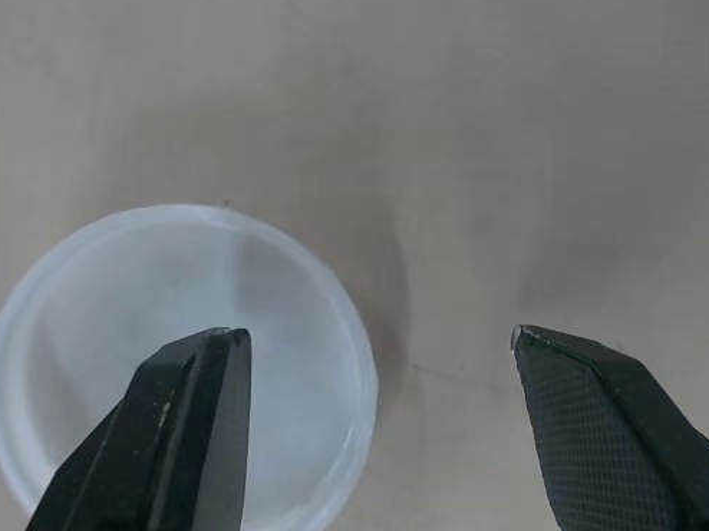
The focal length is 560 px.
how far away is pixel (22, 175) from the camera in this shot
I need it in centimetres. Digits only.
10.7
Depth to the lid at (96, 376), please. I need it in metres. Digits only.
0.101
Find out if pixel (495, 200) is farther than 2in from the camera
Yes.
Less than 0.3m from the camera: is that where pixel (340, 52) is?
Yes.
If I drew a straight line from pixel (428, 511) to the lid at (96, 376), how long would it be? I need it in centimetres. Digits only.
6.8
